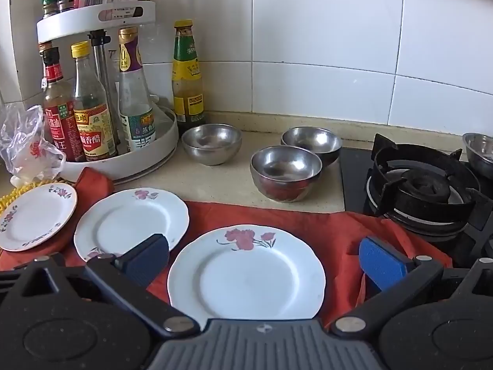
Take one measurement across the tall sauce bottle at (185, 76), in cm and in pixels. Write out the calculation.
True size ≈ 6.6 cm
Endpoints: (171, 77), (201, 75)
Size in pixels = sqrt((201 - 171)^2 + (77 - 75)^2) = 30 px
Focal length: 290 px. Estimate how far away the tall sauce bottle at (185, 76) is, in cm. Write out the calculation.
Distance = focal length * true size / size in pixels = 290 * 6.6 / 30 = 63.8 cm
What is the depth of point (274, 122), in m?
0.696
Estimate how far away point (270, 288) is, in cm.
31.6
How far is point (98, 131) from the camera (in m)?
0.448
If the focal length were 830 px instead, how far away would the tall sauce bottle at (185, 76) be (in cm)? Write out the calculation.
Distance = focal length * true size / size in pixels = 830 * 6.6 / 30 = 182.6 cm
